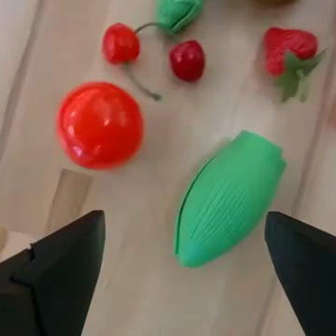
The real-world width of the red ball at pixel (100, 125) is close to 2 inches.
